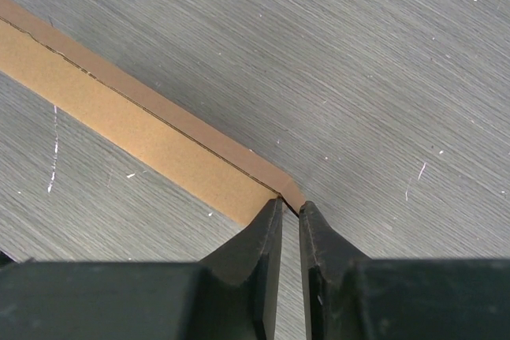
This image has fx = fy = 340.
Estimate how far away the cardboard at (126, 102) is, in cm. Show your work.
Actual size: about 3.3 cm
Edges: (105, 137), (139, 82)
Size in pixels = sqrt((139 - 105)^2 + (137 - 82)^2) = 65 px
Depth = focal length * actual size / size in pixels = 340 * 3.3 / 65 = 17.3 cm
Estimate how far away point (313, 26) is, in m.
0.318
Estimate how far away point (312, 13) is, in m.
0.320
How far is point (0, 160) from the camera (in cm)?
30.0
